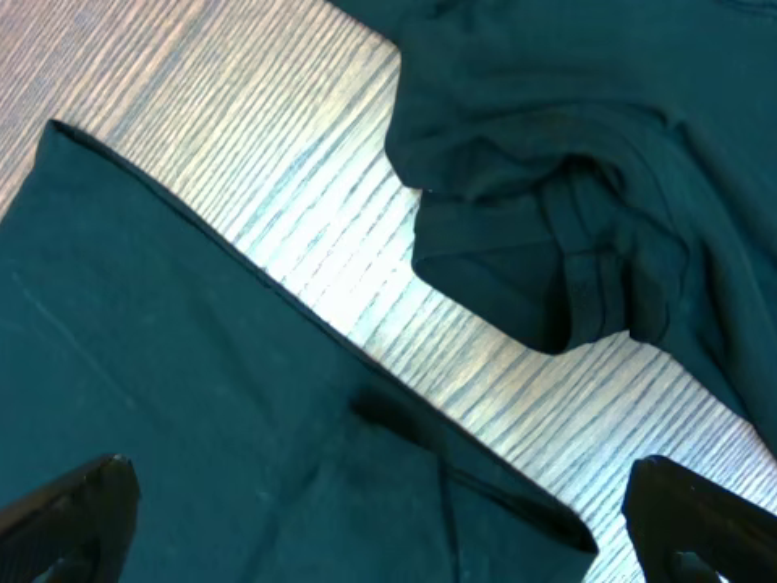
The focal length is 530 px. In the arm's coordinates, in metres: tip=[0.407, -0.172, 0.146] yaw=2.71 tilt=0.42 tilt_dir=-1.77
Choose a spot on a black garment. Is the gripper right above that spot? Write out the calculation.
Black garment: at (120, 342)
Going straight down, the gripper lands at: (414, 357)
Offset right in the image: about -0.149 m
Offset up in the image: about 0.003 m
Image right, in the arm's axes = (cos(yaw), sin(yaw)) = (cos(2.71), sin(2.71)) = (-0.908, 0.418)
Image up, in the arm's axes = (-sin(yaw), cos(yaw)) = (-0.418, -0.908)
Move = offset right * image right + offset up * image up = -0.149 * (-0.908, 0.418) + 0.003 * (-0.418, -0.908) = (0.134, -0.065) m
New position = tip + move = (0.407, -0.172) + (0.134, -0.065) = (0.541, -0.237) m
Length of the move = sqrt(0.134^2 + (-0.065)^2) = 0.149 m
Lined up (within 0.02 m)? 0.149 >= 0.02, so no
